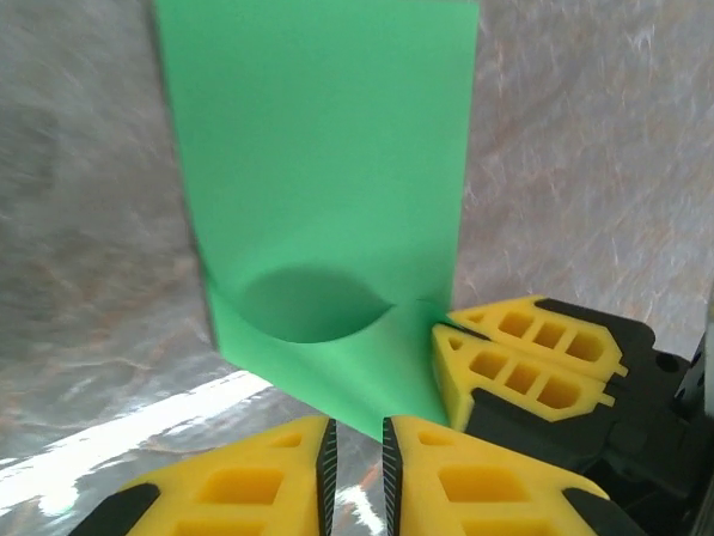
Comparing how far the paper at (324,189) and the point at (313,469) are from the camera, the farther is the paper at (324,189).
The camera sees the point at (97,284) at a depth of 4.3 in.
The distance separating the paper at (324,189) and the point at (362,217) is roughly 0.7 in.
Measured in 3D, the distance from the point at (313,469) to the point at (206,104) is 3.6 in.
The actual distance between the point at (205,365) and the point at (103,46) is close to 3.2 in.
From the point at (97,284) to the point at (316,400) it is 3.0 in.
Of the point at (362,217) and the point at (206,104), the more distant from the viewpoint is the point at (362,217).
